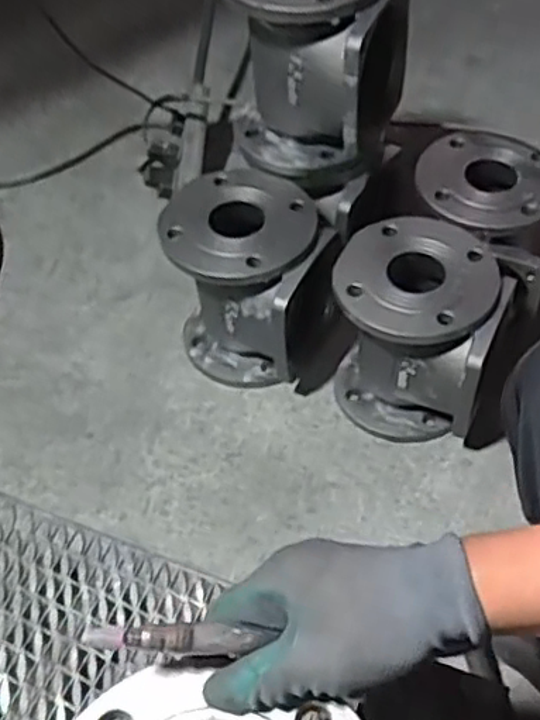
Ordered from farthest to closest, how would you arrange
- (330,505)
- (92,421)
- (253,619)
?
(92,421) → (330,505) → (253,619)

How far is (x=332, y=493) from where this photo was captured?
89.2 centimetres

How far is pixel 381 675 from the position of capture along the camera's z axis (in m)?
0.359

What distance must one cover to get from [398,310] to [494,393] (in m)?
0.285

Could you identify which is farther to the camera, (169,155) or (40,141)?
(40,141)

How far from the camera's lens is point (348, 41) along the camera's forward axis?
0.783m

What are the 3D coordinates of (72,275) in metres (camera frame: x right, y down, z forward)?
(-0.262, -0.109, 1.127)

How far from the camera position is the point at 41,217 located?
3.900 ft

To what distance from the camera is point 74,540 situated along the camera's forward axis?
0.685m

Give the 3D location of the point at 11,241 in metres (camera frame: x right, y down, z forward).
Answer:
(-0.352, -0.157, 1.169)

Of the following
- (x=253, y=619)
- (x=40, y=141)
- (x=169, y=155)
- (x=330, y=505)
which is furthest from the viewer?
(x=40, y=141)

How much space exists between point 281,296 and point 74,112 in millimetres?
625

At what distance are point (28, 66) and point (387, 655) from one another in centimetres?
123.2

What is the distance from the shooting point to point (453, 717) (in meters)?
0.717

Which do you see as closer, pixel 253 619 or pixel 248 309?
pixel 253 619

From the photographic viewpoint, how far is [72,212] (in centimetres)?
118.2

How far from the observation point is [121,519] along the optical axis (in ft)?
2.970

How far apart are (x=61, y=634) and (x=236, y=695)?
0.957 feet

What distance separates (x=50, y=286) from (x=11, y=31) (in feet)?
1.722

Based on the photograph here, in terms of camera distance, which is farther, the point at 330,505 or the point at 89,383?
the point at 89,383

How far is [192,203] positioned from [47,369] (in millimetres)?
299

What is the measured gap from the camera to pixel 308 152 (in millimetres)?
918

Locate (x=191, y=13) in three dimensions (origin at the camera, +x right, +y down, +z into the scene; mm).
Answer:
(-117, -533, 1336)
